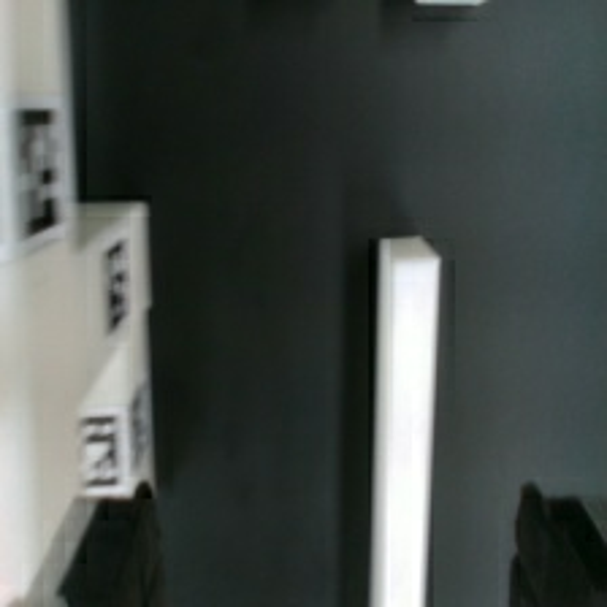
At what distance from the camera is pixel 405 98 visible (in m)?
0.211

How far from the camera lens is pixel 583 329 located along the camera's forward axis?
0.231 meters

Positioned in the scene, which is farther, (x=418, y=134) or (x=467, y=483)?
(x=467, y=483)

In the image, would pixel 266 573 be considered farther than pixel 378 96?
Yes

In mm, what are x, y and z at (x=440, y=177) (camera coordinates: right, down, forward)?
(67, -35, 217)

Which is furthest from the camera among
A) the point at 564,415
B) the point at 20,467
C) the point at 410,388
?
the point at 564,415

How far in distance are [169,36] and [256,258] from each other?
0.072 m

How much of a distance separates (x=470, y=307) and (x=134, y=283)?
17.0 centimetres

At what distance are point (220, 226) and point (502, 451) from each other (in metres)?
0.169

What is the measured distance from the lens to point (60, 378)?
0.458 feet

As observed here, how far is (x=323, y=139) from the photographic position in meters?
0.212

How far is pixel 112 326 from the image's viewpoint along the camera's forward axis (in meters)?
0.179

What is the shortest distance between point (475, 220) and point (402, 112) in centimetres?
5.0

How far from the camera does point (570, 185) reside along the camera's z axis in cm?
22.0

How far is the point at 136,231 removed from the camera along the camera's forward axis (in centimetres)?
20.5

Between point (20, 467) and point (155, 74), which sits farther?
point (155, 74)

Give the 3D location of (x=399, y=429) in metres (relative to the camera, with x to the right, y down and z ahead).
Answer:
(0.043, 0.035, 0.202)

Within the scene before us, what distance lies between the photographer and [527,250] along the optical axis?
0.224 meters

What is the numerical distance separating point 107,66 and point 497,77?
0.188 m

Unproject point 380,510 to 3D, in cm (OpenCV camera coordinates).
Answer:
(3.8, 6.2, 22.3)

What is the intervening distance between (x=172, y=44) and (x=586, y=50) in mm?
202

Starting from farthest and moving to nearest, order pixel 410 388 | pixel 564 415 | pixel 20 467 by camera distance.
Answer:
pixel 564 415
pixel 410 388
pixel 20 467

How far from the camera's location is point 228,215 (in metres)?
0.215
